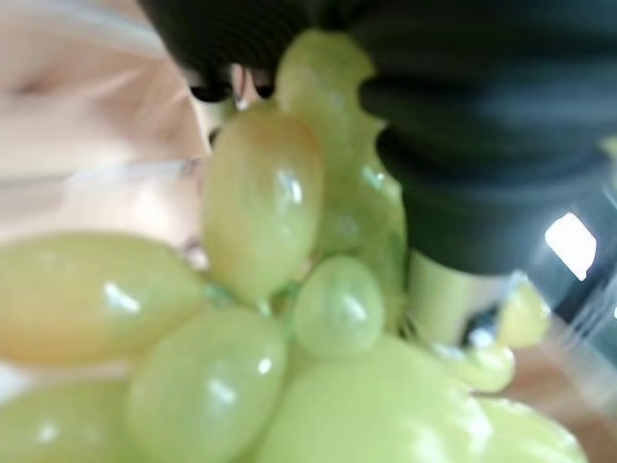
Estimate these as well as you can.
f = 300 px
Q: Estimate depth: the surface at (x=90, y=236).
A: roughly 7.5cm
Q: Say the depth of the surface at (x=336, y=107).
A: roughly 7.2cm
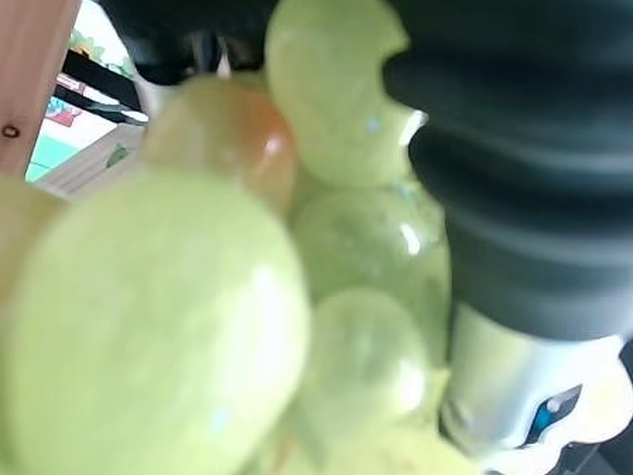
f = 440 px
Q: Estimate depth: the surface at (x=387, y=283).
A: roughly 7.8cm
Q: Say the depth of the surface at (x=386, y=125).
A: roughly 7.4cm
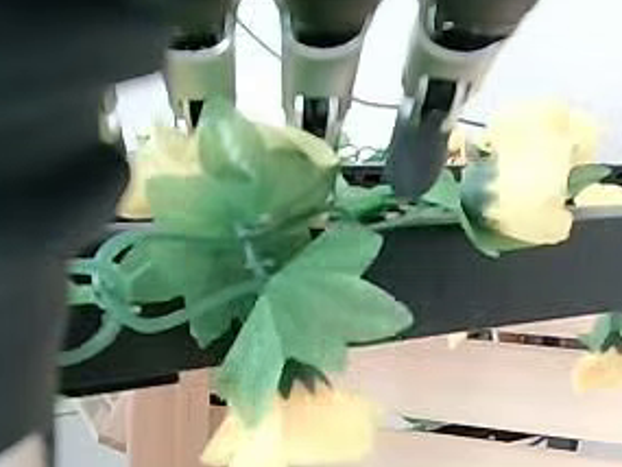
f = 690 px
Q: Estimate depth: the surface at (x=247, y=136).
A: roughly 16.6cm
Q: Say the depth of the surface at (x=607, y=433).
A: roughly 53.1cm
